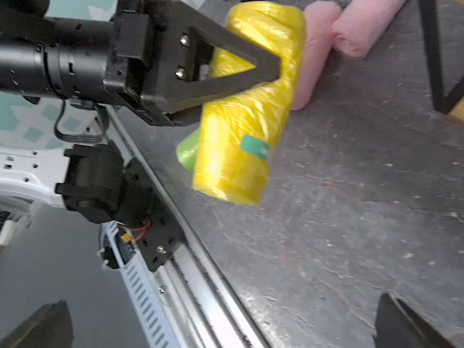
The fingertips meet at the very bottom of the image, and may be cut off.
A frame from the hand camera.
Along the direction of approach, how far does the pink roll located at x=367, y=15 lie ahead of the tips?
Around 35.7 centimetres forward.
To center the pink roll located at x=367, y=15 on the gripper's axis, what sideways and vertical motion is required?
Shift 17.9 centimetres to the right and 4.4 centimetres up.
